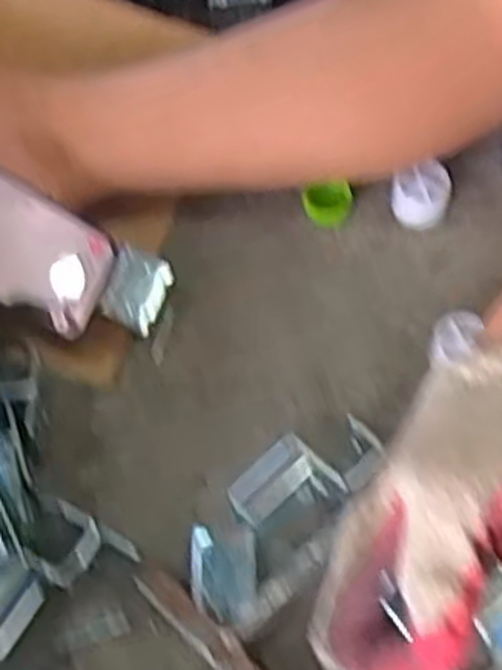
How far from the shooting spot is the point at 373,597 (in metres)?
0.36

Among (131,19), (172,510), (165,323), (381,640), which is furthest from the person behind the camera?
(131,19)

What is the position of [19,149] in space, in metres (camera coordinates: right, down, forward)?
(-0.136, -0.108, 0.566)

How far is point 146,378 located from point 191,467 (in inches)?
2.47

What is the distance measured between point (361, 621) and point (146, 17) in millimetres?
451

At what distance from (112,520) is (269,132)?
24.1 centimetres

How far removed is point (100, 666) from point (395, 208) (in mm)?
328

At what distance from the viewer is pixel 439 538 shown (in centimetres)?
31.9

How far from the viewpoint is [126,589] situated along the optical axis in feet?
1.66

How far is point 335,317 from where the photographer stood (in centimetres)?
59.8

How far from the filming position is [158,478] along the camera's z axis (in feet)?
1.78

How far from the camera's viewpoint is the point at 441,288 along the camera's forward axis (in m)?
0.60

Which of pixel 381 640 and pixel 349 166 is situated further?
pixel 349 166

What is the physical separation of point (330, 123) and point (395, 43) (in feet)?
0.18

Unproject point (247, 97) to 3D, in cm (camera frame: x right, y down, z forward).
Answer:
(-0.2, -13.9, 56.5)

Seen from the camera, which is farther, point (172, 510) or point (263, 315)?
point (263, 315)

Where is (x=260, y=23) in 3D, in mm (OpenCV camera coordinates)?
(5, -186, 580)

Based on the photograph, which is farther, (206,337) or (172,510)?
(206,337)

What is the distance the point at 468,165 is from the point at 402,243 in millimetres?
73

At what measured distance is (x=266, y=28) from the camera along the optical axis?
577mm

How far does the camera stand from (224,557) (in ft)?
1.68

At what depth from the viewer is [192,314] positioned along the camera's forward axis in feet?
1.95

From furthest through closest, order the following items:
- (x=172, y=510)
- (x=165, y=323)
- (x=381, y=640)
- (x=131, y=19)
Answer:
(x=131, y=19) > (x=165, y=323) > (x=172, y=510) > (x=381, y=640)
